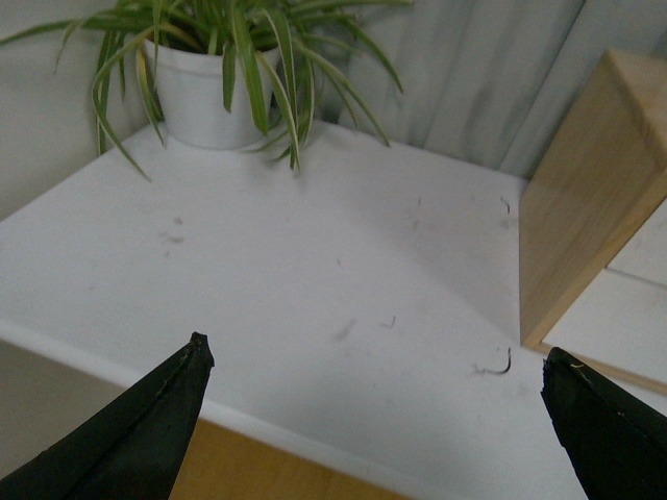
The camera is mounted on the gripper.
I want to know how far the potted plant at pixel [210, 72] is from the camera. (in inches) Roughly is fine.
The depth is 18 in.

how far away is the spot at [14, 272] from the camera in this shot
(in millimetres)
Maybe 372 mm.

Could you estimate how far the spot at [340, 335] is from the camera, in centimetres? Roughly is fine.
38 cm or so.

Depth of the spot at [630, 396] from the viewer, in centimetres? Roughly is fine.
The depth is 8 cm.

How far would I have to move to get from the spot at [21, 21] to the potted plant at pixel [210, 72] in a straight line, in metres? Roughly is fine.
approx 0.17 m

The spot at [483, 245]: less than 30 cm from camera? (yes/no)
No

